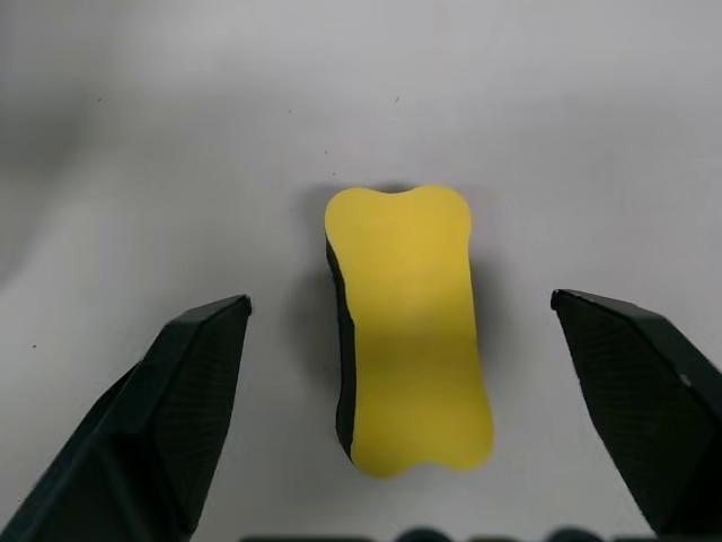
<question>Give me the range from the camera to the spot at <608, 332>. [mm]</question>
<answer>around 81 millimetres</answer>
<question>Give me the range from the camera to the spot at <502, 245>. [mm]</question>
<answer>around 131 millimetres</answer>
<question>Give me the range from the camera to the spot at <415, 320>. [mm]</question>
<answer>around 108 millimetres</answer>
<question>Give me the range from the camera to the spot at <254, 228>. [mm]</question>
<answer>around 129 millimetres</answer>
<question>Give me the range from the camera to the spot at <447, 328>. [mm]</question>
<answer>around 109 millimetres</answer>
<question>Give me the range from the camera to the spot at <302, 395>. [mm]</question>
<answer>around 118 millimetres</answer>
